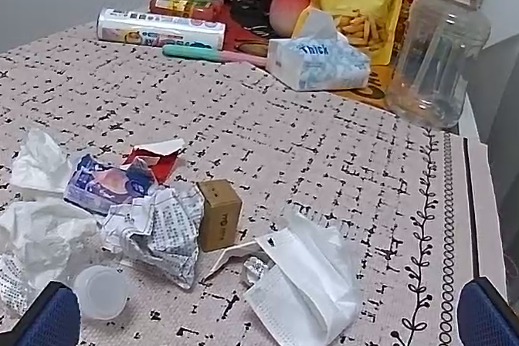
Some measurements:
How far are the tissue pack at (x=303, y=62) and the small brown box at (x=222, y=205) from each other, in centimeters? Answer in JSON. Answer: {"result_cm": 35.5}
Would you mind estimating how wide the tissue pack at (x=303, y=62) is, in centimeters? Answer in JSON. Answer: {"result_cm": 7.7}
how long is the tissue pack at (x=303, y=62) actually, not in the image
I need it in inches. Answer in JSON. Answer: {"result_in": 6.2}
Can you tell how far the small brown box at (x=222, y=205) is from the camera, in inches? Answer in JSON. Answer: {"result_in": 13.4}
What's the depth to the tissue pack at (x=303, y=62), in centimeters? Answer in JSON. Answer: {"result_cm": 64.4}
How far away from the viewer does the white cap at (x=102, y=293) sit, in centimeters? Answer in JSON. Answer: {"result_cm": 25.2}
